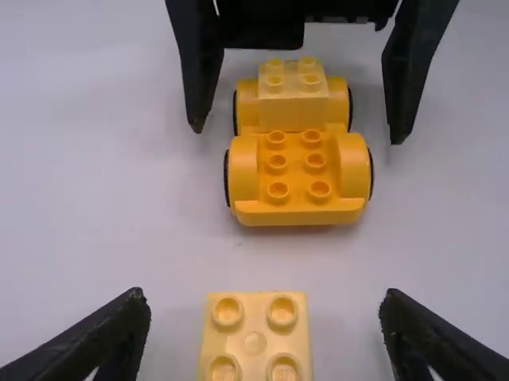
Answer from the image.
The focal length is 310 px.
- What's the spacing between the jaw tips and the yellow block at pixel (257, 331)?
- ~0.7 cm
